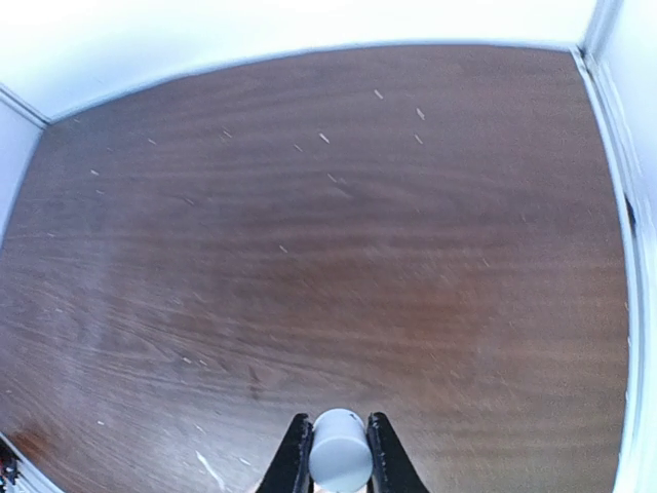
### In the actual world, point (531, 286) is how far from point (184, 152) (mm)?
Somewhere around 449 millimetres.

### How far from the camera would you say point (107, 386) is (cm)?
About 35.8 centimetres from the camera.

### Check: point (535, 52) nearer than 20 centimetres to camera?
no

